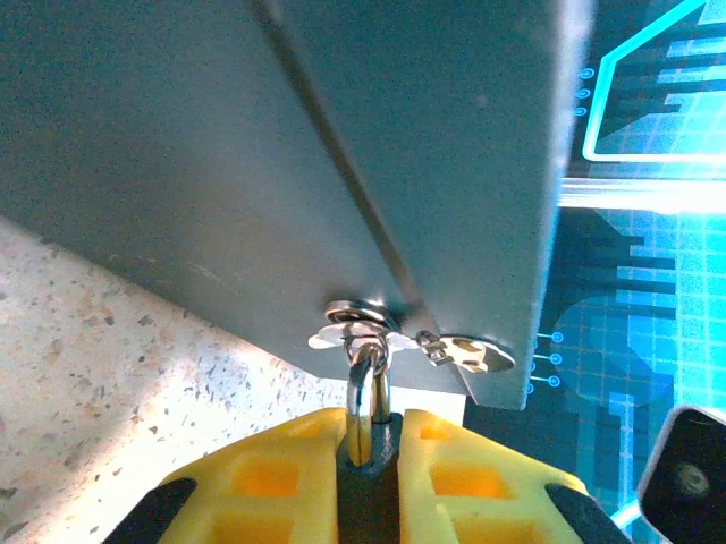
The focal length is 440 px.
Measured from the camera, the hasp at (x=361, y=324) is 8.5 cm away.
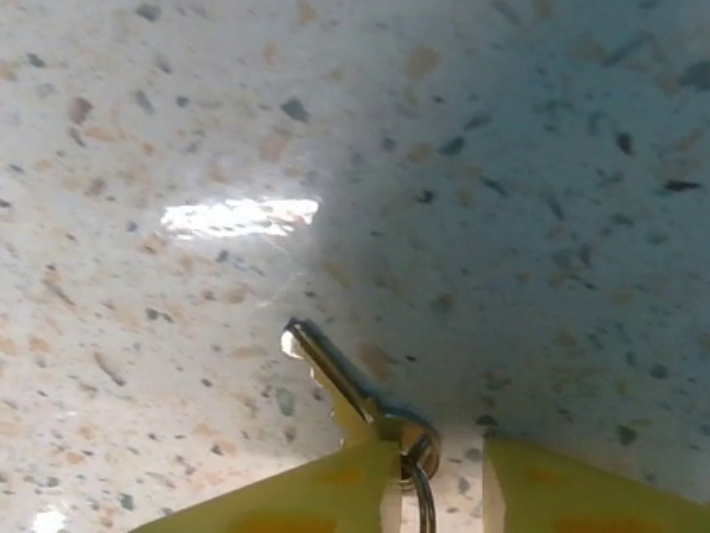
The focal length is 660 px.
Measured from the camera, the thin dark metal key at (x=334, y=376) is 8.9 cm away.
